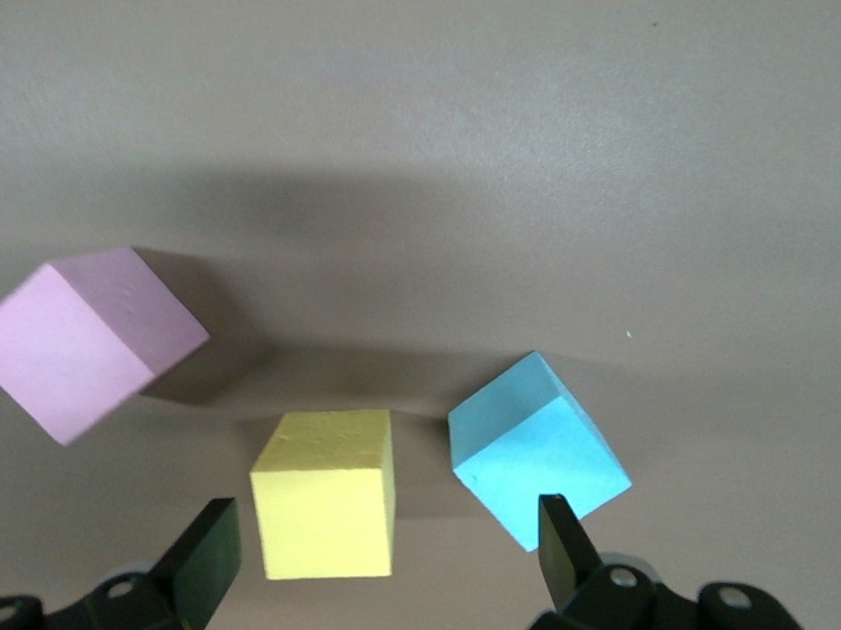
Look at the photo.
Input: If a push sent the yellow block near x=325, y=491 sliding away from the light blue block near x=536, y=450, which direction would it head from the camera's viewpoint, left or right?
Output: Left
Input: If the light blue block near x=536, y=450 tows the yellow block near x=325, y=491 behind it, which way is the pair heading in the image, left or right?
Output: Right
